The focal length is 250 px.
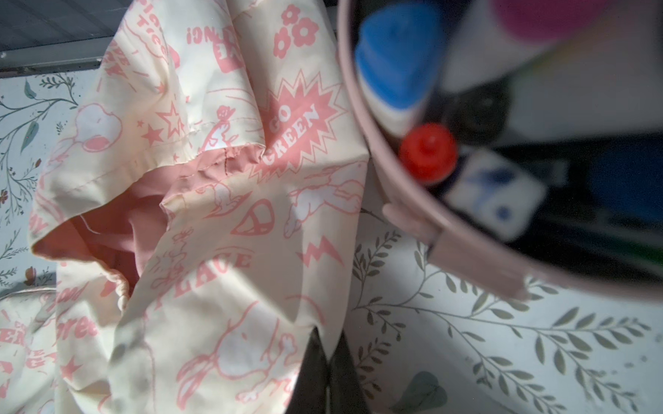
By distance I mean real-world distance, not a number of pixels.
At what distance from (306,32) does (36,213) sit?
0.521 ft

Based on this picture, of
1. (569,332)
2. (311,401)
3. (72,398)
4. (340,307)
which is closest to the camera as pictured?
(311,401)

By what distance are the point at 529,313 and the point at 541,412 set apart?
0.144 feet

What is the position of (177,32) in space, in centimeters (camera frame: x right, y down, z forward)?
(-7.8, -8.4, 12.6)

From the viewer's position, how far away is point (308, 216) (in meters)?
0.10

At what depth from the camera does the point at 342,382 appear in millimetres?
72

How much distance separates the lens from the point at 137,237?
0.14 metres

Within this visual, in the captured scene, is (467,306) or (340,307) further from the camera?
(467,306)

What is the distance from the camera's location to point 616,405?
0.12 m

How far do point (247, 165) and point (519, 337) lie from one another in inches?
6.56

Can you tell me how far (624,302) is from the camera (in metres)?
0.12

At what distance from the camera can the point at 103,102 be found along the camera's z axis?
136 mm

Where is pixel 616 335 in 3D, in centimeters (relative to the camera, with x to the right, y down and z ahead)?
(13.9, 5.8, 12.2)

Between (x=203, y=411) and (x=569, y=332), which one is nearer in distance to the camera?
(x=203, y=411)

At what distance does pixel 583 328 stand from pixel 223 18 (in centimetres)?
23.1

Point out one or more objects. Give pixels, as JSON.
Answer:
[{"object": "jacket", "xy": [216, 211]}]

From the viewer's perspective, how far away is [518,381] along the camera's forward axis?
130 millimetres

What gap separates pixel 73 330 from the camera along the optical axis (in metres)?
0.15
